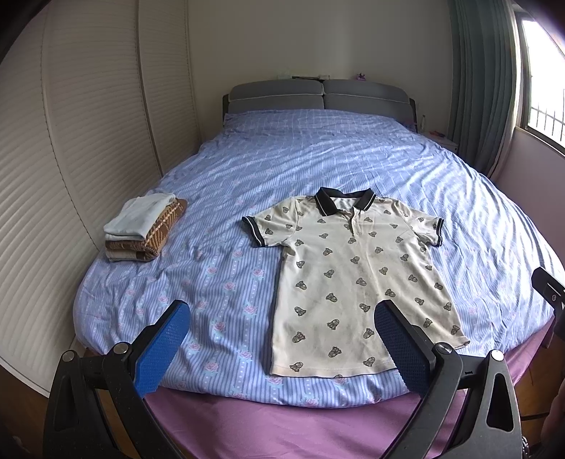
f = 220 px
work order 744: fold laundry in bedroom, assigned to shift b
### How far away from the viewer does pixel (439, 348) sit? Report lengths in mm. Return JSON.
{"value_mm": 61}

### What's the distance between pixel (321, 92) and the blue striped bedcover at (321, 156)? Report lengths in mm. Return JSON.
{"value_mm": 1318}

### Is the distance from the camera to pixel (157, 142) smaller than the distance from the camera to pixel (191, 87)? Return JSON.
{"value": true}

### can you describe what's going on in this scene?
a cream shirt with small dark motifs is laid flat on a bed with a blue striped cover, and a small folded stack of cloths sits near the left edge. behind it are a grey padded headboard and a dark curtain by a window. two gripper fingers with blue pads reach in from the bottom of the view.

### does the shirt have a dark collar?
yes, the shirt's collar is dark.

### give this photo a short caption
a short-sleeved shirt lies spread out on a bed in front of a robot gripper.

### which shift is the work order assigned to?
it's assigned to shift b.

